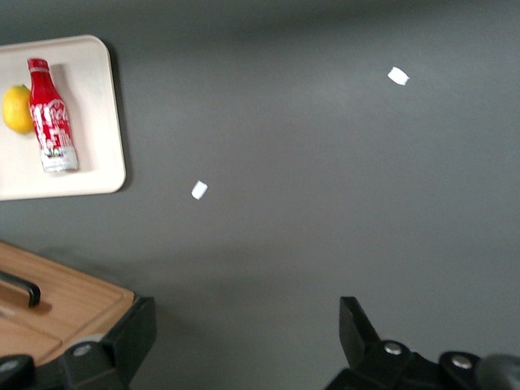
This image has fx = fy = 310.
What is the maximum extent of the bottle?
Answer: 7.2 inches end to end.
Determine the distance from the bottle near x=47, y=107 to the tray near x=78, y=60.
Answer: Somewhere around 4.0 inches.
